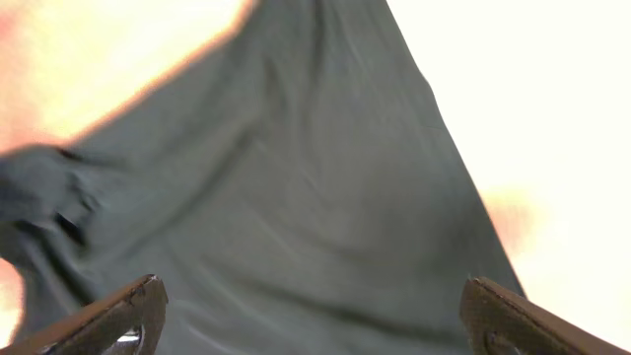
Tell me the sideways offset of the black shirt at (297, 198) relative to the end effector. (Unit: cm) Just the number. Count right as positive.
-1.4
Report the distance the black shirt at (297, 198) lies ahead of the fingertips along the gripper's heading. (Unit: cm) Just the number.
17.5
